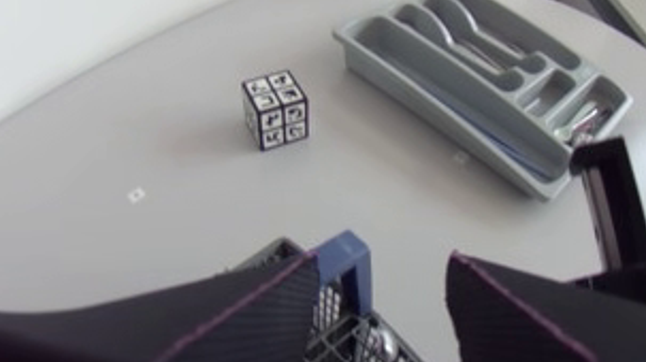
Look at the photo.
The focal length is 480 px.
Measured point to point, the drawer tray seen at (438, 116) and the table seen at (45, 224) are 0.474 metres apart.
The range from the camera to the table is 0.437 metres.
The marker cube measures 0.072 metres across.
